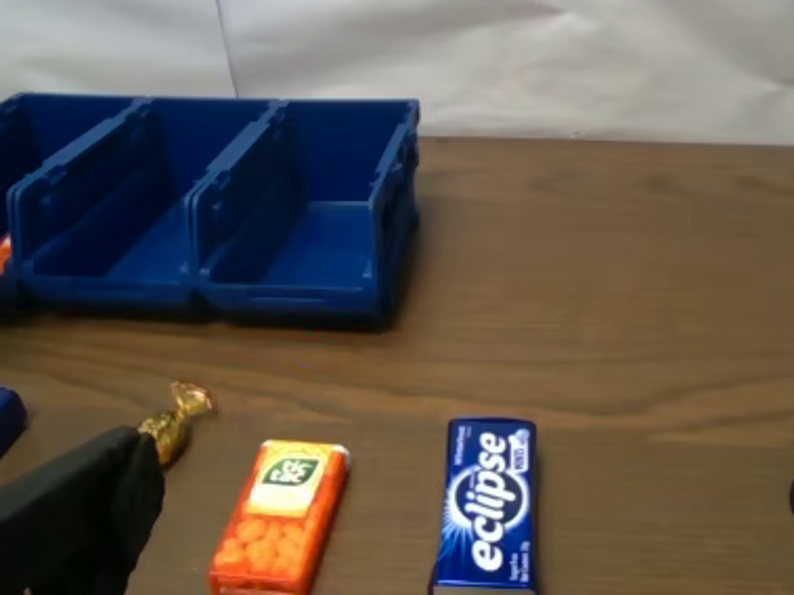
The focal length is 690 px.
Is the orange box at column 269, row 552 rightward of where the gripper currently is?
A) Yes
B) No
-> B
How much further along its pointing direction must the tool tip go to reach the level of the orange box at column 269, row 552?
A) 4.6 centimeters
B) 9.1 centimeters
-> B
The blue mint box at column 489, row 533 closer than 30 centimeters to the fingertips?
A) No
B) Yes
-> B
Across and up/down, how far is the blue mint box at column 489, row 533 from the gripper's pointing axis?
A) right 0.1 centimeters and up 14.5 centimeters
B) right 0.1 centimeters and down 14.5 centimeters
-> B
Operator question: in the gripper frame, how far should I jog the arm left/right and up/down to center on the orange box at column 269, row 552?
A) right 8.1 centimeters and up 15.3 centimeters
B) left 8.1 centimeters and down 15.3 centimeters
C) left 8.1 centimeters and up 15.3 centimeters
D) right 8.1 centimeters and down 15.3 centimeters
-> B
